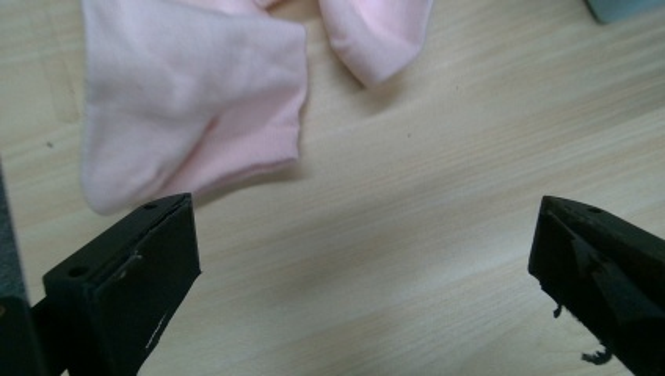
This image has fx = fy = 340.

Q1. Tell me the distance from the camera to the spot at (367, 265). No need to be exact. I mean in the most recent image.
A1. 15 cm.

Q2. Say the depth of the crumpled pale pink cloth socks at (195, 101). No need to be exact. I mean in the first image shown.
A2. 13 cm.

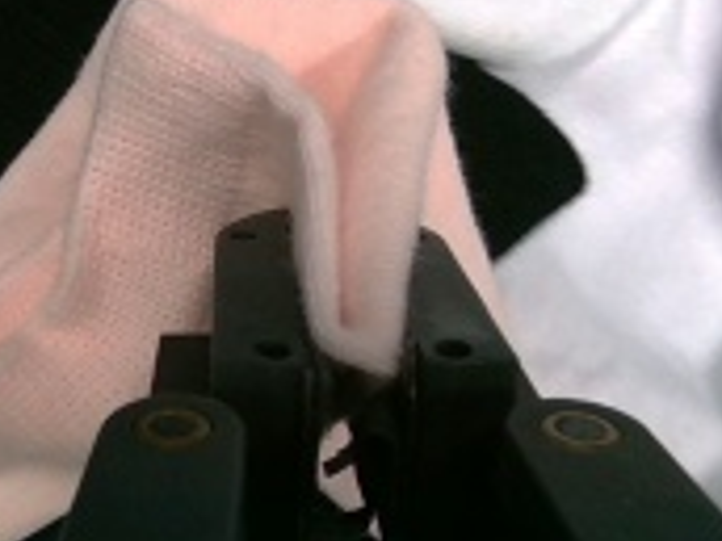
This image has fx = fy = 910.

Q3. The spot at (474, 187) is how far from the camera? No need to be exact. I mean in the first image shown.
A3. 15 cm.

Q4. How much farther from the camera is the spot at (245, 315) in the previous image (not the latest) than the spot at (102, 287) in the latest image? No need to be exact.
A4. 5 cm.

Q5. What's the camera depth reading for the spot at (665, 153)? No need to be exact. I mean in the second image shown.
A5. 16 cm.

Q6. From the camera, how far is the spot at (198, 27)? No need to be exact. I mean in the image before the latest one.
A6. 12 cm.

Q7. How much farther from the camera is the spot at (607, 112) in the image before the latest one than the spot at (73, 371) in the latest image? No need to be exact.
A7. 7 cm.

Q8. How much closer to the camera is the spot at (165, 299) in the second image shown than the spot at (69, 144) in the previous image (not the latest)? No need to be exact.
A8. 6 cm.

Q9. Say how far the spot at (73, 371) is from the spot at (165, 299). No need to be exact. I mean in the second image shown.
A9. 1 cm.

